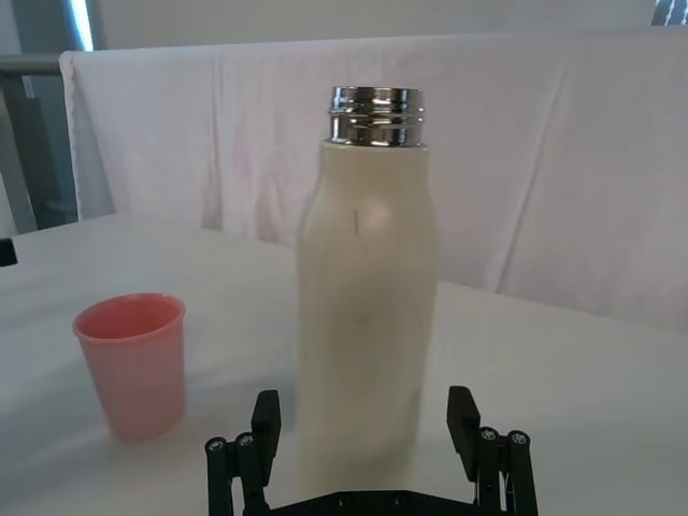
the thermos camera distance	6.8 inches
